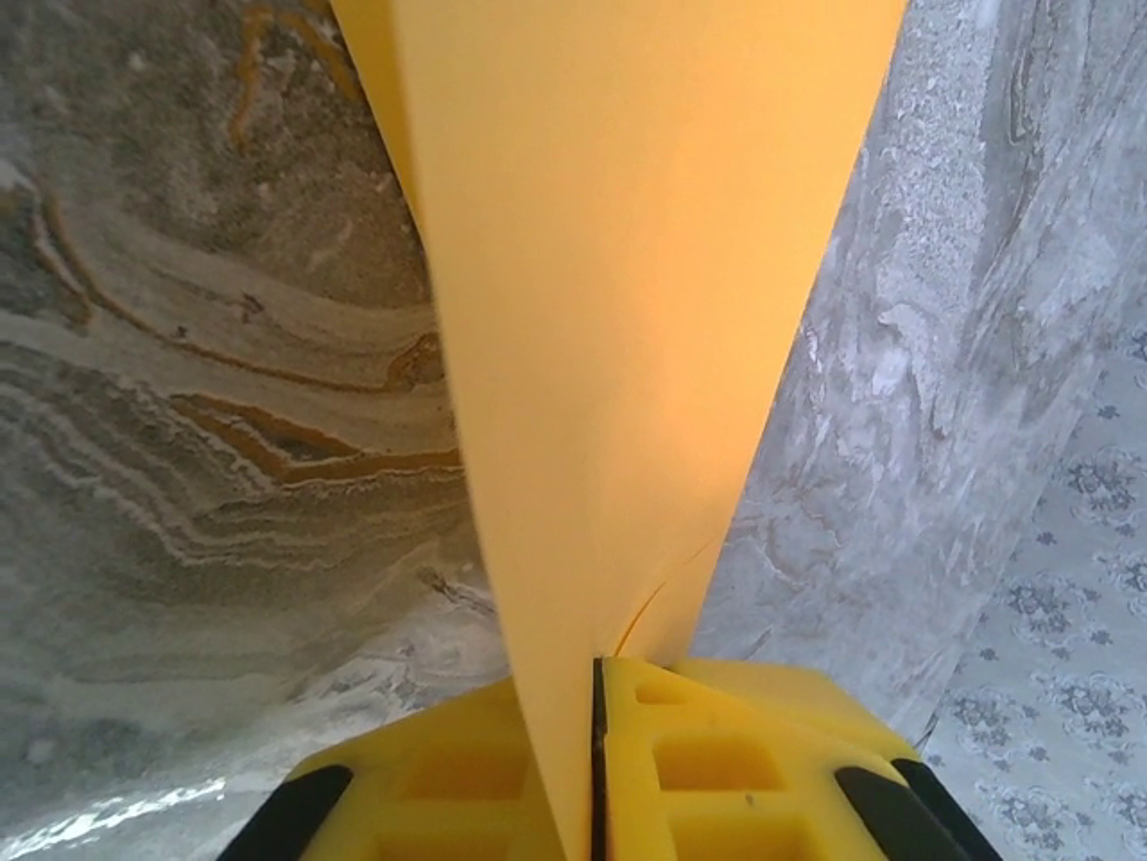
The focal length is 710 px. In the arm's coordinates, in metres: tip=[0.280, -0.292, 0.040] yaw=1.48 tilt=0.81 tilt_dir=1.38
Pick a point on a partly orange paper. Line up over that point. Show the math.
Partly orange paper: at (628, 169)
Going straight down, the gripper lands at: (467, 598)
Gap right in the picture ≈ 0.029 m
Gap up in the picture ≈ 0.060 m
Picture right, in the arm's axes = (cos(yaw), sin(yaw)) = (cos(1.48), sin(1.48)) = (0.091, 0.996)
Picture up, in the arm's axes = (-sin(yaw), cos(yaw)) = (-0.996, 0.091)
Move = gap right × picture right + gap up × picture up = 0.029 × (0.091, 0.996) + 0.060 × (-0.996, 0.091) = (-0.057, 0.034) m
New position = tip + move = (0.280, -0.292) + (-0.057, 0.034) = (0.223, -0.258) m
Distance to move = √((-0.057)² + 0.034²) = 0.066 m
Already lined up (within 0.02 m)? 0.066 ≥ 0.02, so no
